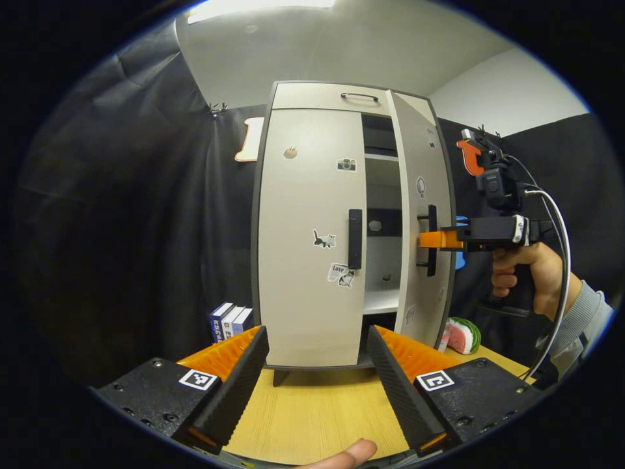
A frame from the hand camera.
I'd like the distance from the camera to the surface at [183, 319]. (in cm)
around 68.0 cm
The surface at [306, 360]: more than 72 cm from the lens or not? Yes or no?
no
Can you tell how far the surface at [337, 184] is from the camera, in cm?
around 46.5 cm
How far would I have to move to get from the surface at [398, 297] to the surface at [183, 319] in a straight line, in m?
around 0.835 m
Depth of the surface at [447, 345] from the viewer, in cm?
around 61.1 cm
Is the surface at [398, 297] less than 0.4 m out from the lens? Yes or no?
no
